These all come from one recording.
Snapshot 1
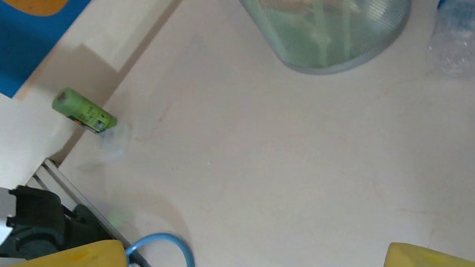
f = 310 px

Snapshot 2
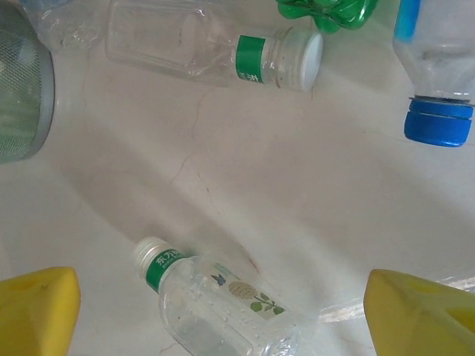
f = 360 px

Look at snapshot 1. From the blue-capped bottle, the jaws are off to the left as seen in the photo.
